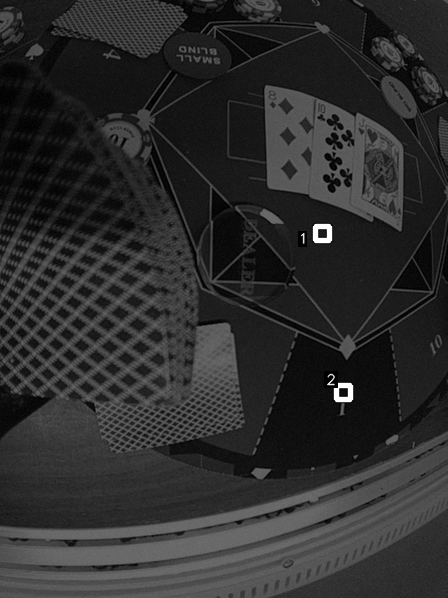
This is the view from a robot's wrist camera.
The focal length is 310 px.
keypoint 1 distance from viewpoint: 7.9 inches
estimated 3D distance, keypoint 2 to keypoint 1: 4.5 inches
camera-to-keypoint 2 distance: 8.3 inches
